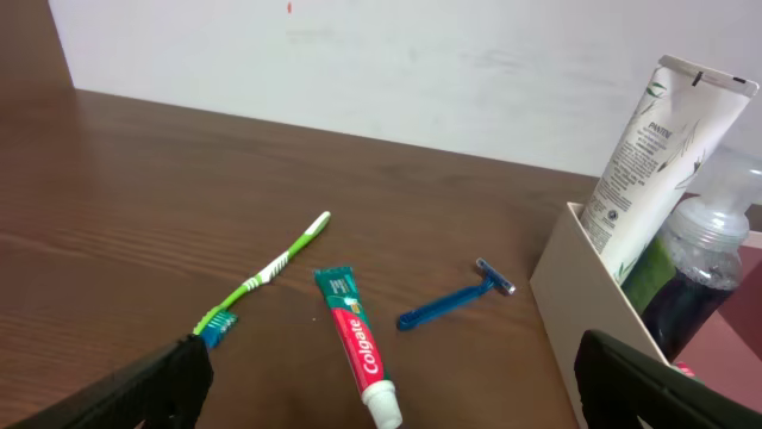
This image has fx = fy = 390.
### If the robot finishes with the toothpaste tube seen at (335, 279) and moves on to the bottle seen at (684, 279), is its sideways motion in the image to the right or left?
right

### Suppose a straight sweep across the picture passes the toothpaste tube and then the bottle seen at (684, 279). Does it end on the left or right side?
right

